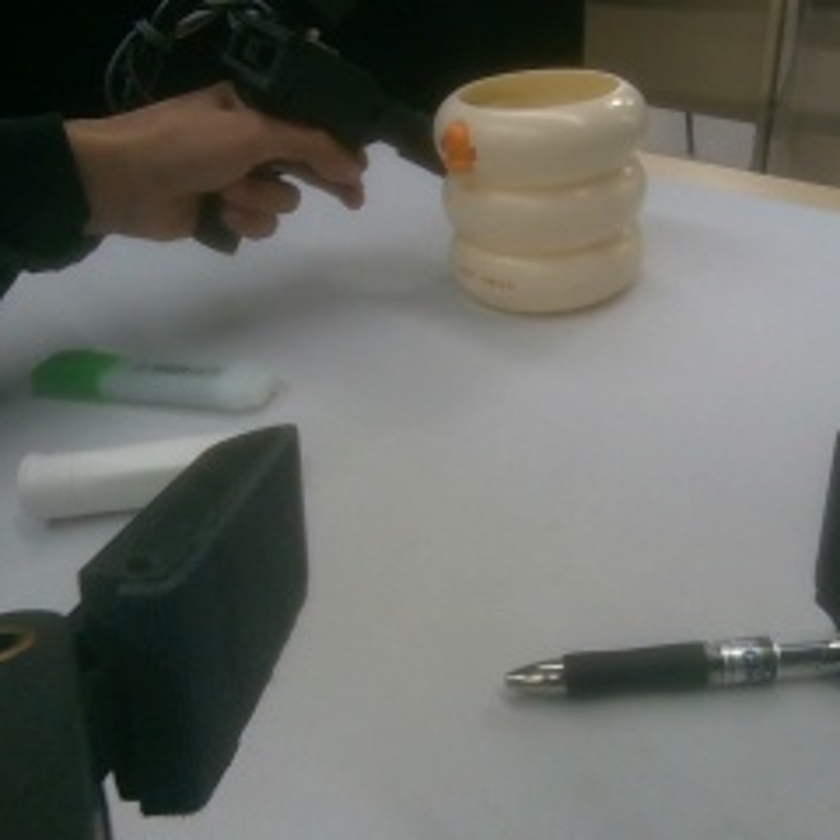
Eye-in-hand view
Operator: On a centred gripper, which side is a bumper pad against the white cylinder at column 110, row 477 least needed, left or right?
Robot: Right.
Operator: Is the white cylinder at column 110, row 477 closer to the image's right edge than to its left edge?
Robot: No.
